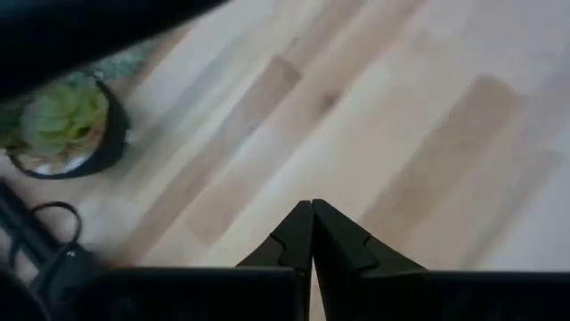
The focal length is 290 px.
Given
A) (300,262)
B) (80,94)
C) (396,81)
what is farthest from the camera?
(396,81)

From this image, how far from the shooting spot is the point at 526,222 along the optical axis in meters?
0.253

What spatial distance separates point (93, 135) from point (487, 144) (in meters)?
0.347

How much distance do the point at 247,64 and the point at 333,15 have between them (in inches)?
4.11

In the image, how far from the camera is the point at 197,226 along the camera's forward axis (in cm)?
28.0

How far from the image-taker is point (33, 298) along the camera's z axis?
0.864 feet

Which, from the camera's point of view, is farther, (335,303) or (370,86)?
(370,86)

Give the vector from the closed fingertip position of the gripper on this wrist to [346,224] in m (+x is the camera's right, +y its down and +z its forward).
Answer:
(0.007, -0.002, -0.027)

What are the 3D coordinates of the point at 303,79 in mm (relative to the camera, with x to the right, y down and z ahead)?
(17, -85, 293)

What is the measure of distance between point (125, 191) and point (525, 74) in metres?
0.410

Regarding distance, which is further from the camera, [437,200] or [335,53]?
[335,53]

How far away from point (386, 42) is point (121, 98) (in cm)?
28.4

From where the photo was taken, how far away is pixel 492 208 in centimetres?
25.7

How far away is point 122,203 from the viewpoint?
0.953 ft

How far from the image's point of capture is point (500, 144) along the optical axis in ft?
0.870

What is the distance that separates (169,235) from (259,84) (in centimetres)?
17.6

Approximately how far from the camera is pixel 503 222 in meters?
0.255

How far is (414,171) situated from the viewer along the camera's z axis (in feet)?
0.883

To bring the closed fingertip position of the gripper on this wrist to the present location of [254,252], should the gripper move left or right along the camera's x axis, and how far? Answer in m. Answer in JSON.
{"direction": "left", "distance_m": 0.018}

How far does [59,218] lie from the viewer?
0.964ft

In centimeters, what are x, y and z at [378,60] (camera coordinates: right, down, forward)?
(9.2, -10.4, 28.9)

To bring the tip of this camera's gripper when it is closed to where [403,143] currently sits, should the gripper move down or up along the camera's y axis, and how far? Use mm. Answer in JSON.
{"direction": "up", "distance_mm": 38}

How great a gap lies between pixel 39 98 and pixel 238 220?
0.192 m

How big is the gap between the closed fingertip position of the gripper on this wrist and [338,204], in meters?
0.167

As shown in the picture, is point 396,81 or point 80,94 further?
point 396,81

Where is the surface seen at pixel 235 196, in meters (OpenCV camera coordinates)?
(-0.050, 0.032, 0.281)

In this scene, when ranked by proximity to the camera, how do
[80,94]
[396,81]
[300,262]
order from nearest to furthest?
[300,262], [80,94], [396,81]
